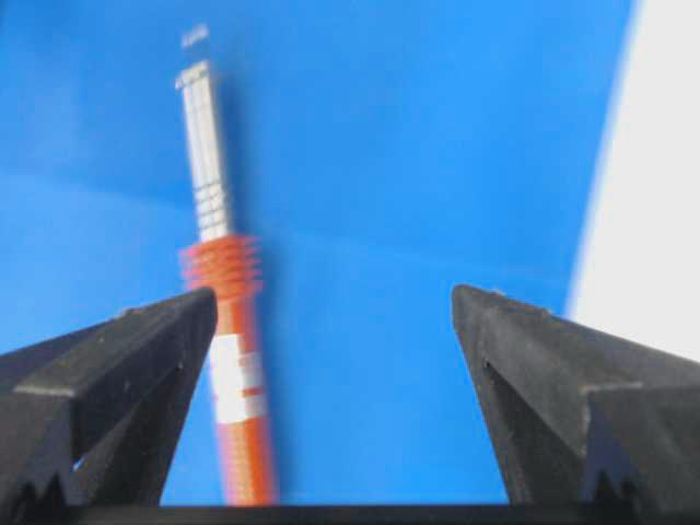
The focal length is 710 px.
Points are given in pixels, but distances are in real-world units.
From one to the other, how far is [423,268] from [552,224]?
0.188ft

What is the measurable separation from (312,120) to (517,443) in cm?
20.5

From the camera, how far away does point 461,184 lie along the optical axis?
301 millimetres

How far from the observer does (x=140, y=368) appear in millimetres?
107

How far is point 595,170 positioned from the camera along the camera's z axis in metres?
0.300

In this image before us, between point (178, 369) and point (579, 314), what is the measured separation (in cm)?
20.8

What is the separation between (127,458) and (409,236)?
0.199 metres

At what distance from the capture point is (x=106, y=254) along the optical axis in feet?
0.989

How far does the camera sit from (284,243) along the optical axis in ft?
0.987

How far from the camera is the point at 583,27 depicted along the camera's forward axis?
30.4 cm

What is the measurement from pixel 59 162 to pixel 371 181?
0.134 m

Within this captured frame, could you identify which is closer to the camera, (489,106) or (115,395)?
(115,395)

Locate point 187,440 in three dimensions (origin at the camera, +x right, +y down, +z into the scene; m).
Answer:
(-0.066, 0.070, 0.297)

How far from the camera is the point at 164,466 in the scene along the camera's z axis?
133 mm

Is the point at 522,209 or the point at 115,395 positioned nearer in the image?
the point at 115,395

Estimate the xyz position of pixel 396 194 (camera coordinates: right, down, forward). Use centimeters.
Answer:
(2.2, -3.3, 30.2)

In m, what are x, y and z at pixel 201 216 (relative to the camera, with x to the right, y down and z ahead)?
(-0.061, -0.024, 0.302)

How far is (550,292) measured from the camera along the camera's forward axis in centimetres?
29.7

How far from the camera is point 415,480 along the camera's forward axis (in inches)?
11.55

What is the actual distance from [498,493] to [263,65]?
0.206m

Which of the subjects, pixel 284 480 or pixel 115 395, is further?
pixel 284 480
